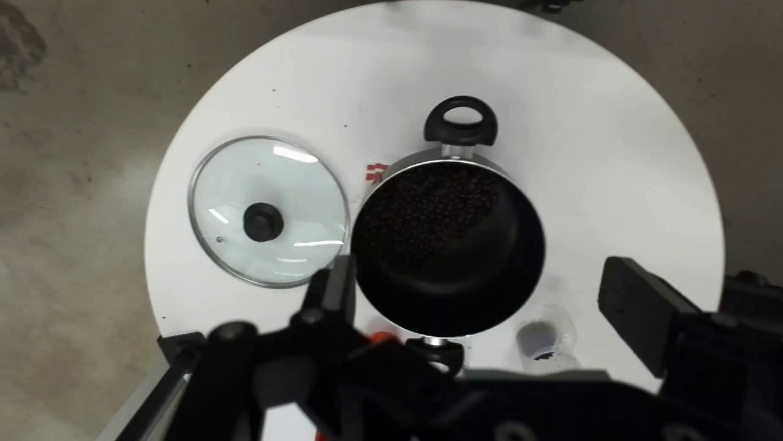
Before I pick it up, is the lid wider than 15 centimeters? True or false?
true
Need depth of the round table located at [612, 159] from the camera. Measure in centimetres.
61.9
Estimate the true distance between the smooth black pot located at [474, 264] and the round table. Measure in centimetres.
23.8
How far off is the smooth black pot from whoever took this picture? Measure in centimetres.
66.1
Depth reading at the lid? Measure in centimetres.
62.9
